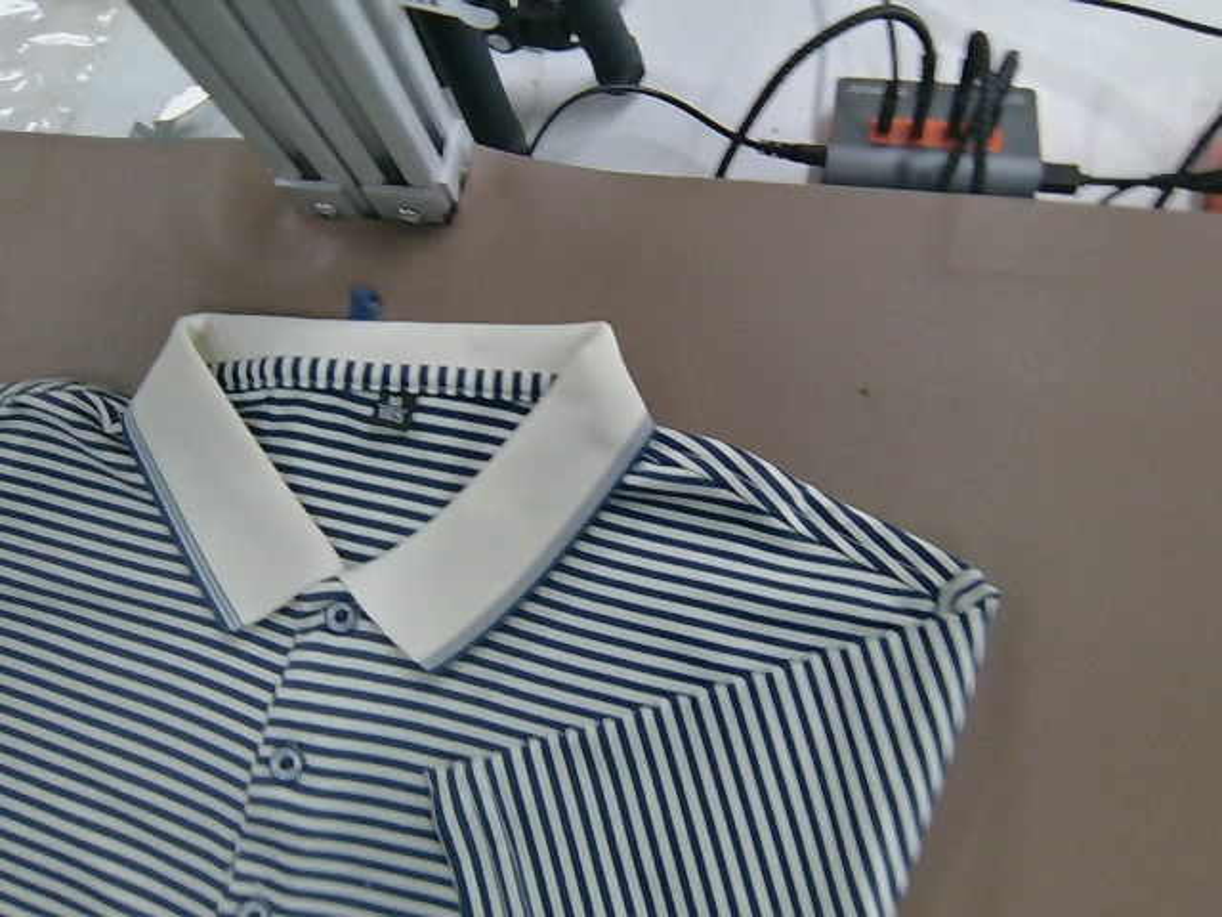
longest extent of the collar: 16.1 cm
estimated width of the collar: 11.0 cm
